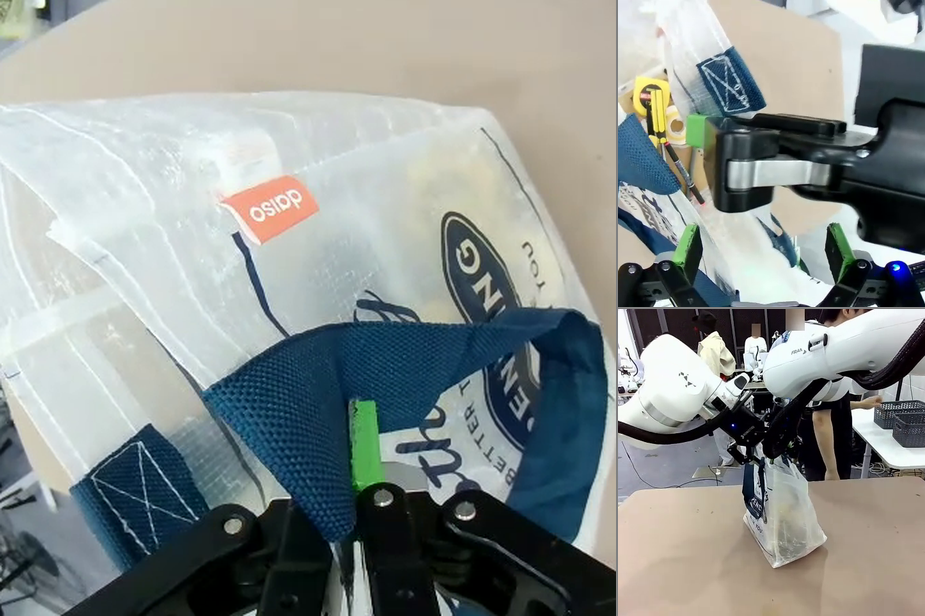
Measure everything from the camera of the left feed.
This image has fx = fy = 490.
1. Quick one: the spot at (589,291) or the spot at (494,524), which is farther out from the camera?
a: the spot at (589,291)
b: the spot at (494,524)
a
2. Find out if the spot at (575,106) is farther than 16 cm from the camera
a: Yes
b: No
a
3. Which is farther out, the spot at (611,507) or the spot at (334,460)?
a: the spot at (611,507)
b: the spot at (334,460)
a
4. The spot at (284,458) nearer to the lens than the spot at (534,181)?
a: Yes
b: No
a
